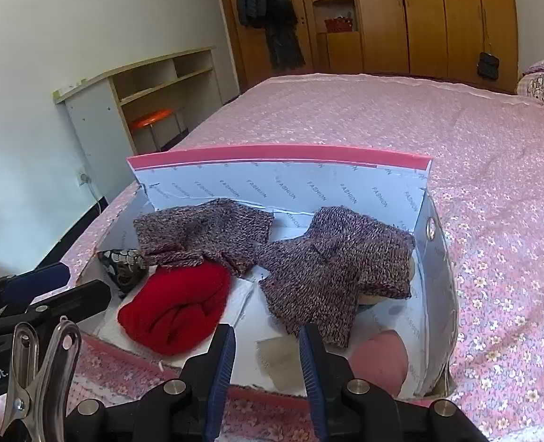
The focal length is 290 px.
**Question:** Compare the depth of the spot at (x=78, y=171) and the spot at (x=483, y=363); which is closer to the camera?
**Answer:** The spot at (x=483, y=363) is nearer the lens.

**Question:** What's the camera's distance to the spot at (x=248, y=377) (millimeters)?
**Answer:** Depth: 176 mm.

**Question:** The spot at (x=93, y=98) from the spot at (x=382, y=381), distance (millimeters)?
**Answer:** 1473 mm

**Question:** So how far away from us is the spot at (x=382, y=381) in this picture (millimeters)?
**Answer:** Looks like 133 mm.

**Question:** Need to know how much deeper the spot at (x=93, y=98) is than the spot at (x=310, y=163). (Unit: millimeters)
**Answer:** by 862 mm

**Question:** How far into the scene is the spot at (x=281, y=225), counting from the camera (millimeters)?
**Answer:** Somewhere near 284 mm.

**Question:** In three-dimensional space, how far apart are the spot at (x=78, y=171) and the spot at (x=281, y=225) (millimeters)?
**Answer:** My estimate is 1484 mm.

